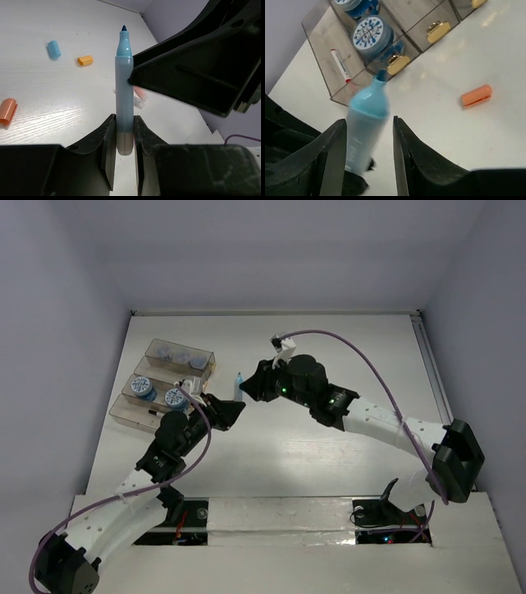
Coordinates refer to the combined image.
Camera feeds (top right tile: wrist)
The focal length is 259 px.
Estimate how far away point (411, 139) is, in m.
0.10
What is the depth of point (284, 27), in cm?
59.9
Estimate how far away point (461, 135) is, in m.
0.35
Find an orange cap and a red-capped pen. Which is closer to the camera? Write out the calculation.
Orange cap: at (476, 95), depth ~ 34.2 cm
Red-capped pen: at (340, 66), depth ~ 52.2 cm
Depths: 34.2 < 52.2
Closer: orange cap
